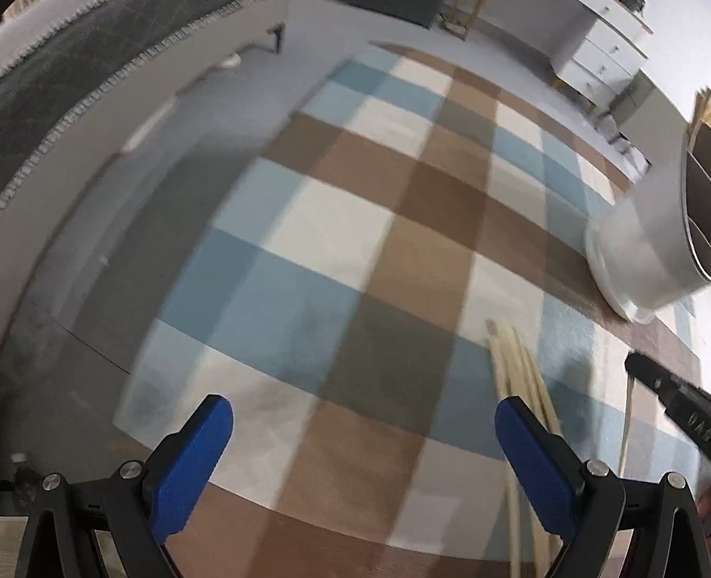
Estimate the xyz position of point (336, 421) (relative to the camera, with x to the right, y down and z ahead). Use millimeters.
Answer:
(-10, 66, 156)

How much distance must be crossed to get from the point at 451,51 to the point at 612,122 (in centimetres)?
100.2

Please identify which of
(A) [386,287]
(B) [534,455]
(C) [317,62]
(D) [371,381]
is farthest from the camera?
(C) [317,62]

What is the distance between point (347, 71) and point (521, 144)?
0.646 feet

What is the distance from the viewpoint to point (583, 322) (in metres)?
0.22

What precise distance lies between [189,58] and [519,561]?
2.960ft

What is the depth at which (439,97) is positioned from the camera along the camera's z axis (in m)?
0.30

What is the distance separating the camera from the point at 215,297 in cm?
16.8

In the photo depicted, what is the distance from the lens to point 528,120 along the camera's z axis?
0.33 meters

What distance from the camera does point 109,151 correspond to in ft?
1.45

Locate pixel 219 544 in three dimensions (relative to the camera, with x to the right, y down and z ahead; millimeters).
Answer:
(-70, 126, 116)

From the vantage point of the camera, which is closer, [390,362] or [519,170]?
[390,362]

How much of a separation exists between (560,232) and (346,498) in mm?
271

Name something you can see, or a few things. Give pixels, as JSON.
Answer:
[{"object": "holder", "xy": [666, 236]}, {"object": "white dresser", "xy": [597, 45]}]

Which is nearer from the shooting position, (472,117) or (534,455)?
(534,455)

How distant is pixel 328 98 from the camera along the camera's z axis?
10.10 inches

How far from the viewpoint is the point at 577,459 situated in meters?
0.07

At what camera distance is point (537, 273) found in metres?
0.22
